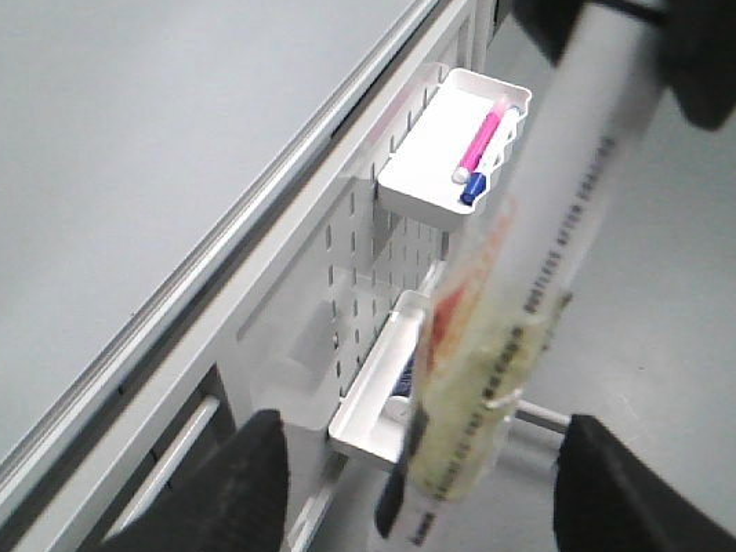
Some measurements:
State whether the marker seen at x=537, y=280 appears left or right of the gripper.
right
